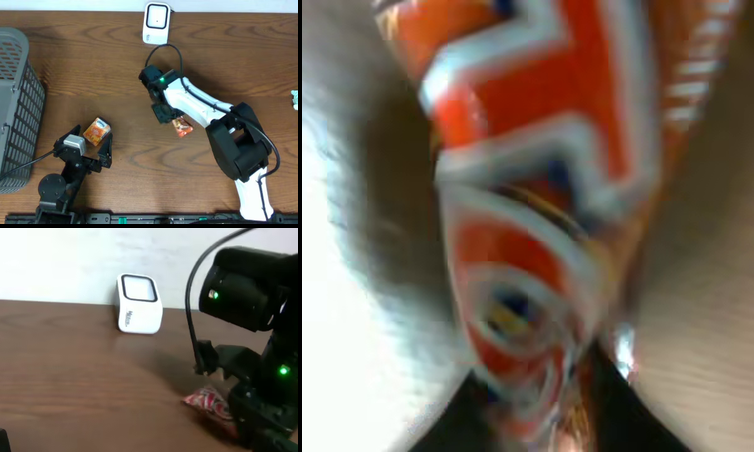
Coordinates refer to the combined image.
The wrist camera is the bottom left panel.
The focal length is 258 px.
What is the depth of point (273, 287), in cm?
21.5
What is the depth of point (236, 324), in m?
0.241
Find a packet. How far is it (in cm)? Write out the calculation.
Position in the image: (205, 403)
Opposite edges: (209, 417), (222, 398)
Size in pixels = sqrt((222 - 209)^2 + (417 - 398)^2) = 23 px
Actual size ≈ 3.2 cm
Distance = focal length * actual size / size in pixels = 258 * 3.2 / 23 = 35.9 cm
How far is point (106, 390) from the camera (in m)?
0.369
